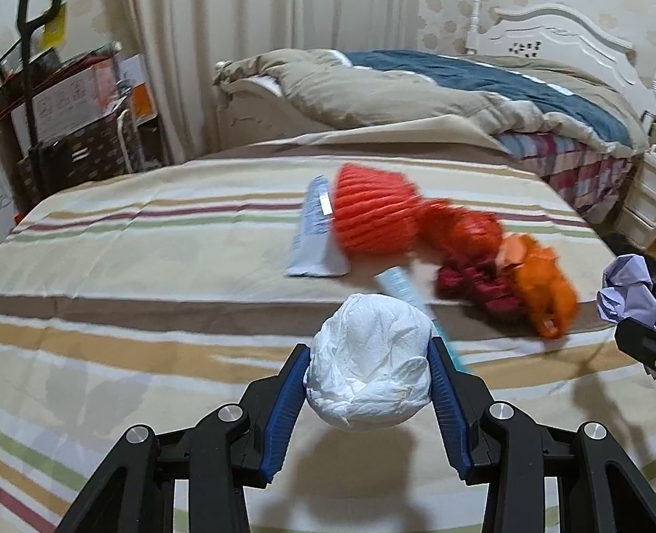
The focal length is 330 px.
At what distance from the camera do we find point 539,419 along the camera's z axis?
0.448 feet

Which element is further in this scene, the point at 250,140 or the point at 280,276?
the point at 250,140

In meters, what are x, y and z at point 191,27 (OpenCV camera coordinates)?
(-0.802, -1.307, 1.331)

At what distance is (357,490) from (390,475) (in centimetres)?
1.7

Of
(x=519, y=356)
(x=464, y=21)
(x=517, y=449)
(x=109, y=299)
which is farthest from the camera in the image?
(x=464, y=21)

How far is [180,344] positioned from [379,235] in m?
0.148

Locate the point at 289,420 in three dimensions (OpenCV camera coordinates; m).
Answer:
(-0.012, 0.045, 0.088)

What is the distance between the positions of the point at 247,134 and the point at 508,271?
135.4 centimetres

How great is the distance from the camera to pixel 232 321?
0.202 metres

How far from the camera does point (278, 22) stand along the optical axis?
1535mm

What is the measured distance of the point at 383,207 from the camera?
209 mm

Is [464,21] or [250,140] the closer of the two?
[250,140]

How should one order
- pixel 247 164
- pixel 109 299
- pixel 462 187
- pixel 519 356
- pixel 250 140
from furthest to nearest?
pixel 250 140 → pixel 247 164 → pixel 462 187 → pixel 109 299 → pixel 519 356

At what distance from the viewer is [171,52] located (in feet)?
4.456

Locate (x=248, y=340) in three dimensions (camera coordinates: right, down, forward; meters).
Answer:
(-0.049, 0.044, 0.191)

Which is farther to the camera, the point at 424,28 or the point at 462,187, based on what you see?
the point at 424,28

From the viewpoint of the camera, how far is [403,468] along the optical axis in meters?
0.129

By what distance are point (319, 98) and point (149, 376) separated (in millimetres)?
606

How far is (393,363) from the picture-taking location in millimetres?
103

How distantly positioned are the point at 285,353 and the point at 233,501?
0.133m

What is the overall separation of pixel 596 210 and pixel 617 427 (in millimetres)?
1797

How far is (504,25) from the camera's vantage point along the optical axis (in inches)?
66.73

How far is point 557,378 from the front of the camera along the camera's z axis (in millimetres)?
154
